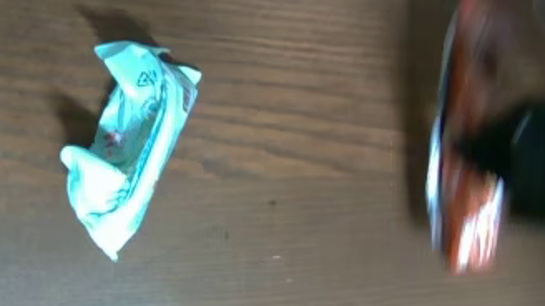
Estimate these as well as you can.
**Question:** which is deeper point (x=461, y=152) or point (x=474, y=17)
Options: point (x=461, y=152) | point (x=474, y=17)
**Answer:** point (x=474, y=17)

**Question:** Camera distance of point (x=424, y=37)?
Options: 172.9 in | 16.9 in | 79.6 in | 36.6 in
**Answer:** 16.9 in

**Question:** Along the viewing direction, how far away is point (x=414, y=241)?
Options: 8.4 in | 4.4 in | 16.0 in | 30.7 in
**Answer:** 16.0 in

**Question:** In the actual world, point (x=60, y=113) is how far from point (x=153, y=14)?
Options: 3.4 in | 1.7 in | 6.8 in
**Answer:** 3.4 in

